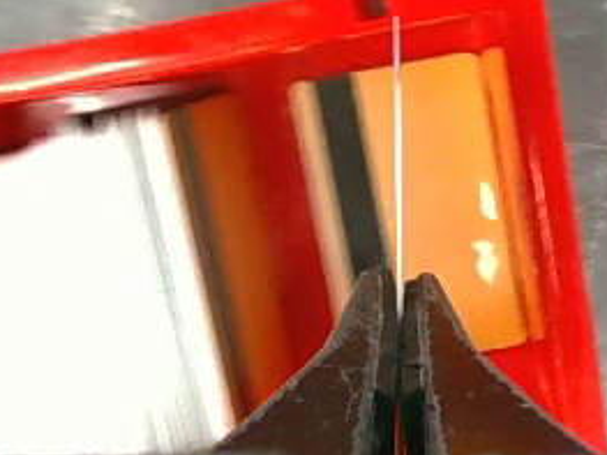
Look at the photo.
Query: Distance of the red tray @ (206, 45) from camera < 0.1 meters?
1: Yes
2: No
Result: 2
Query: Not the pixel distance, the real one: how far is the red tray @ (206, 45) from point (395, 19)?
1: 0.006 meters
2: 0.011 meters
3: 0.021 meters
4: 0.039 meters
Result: 4
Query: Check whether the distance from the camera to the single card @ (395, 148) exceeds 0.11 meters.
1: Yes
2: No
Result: 1
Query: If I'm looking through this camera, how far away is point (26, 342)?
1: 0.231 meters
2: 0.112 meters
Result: 1
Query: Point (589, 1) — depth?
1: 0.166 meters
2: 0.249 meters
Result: 2
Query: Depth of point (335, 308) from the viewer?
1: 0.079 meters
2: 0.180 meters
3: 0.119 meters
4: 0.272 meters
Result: 4
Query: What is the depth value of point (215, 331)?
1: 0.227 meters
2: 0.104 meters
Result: 1
